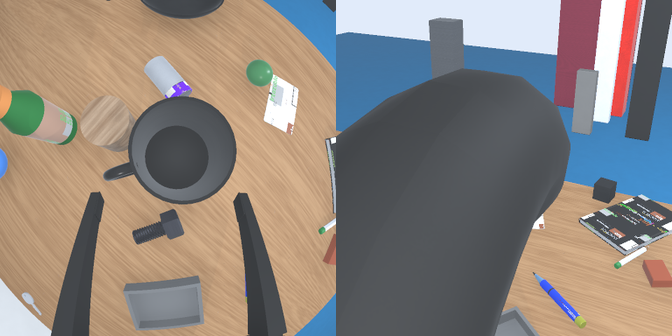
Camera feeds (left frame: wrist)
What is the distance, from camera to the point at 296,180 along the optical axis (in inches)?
9.56

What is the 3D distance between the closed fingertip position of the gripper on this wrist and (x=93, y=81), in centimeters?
21.0

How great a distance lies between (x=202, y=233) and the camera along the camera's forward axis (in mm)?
241

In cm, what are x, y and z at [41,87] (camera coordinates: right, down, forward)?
(-20.4, -13.2, 24.2)

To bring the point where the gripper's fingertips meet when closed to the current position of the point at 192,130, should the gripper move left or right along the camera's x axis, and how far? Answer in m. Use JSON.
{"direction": "right", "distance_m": 0.030}

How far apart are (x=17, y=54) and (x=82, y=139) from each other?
256 mm

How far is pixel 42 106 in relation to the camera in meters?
0.16

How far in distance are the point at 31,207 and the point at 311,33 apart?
1.81m

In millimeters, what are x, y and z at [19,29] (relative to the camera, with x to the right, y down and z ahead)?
(-318, -303, 243)

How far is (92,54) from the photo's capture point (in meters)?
0.24

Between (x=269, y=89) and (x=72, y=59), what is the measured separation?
309mm

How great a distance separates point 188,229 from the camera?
9.47 inches

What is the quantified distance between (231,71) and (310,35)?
143.7 cm

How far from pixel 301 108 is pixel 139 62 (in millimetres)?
262

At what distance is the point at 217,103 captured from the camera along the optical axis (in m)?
0.24

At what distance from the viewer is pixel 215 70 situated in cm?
24.4

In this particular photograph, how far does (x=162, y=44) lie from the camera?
0.24m

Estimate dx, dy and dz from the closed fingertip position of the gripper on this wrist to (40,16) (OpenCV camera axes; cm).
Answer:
(-26.5, -34.4, 10.2)

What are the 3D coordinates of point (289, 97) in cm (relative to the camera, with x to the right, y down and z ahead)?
(19.2, -11.0, 24.4)

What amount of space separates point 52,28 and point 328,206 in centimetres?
59.3

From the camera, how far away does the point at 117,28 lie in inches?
9.60

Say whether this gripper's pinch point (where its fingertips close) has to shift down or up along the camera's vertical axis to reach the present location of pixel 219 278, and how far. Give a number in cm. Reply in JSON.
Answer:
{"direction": "down", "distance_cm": 13.9}
